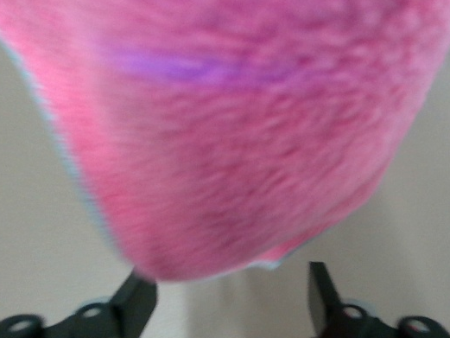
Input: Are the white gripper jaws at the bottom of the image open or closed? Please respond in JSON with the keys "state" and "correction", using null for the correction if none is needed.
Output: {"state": "open", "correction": "The gripper jaws are black, not white."}
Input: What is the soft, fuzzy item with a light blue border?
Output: It appears to be a plush cloth, such as a towel.
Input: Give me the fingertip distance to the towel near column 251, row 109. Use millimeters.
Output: Approximately 94 mm.
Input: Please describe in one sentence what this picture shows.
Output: A fuzzy pink cloth with a pale blue edge hangs blurrily above the two black jaws of a gripper, against a plain, light greyish background.
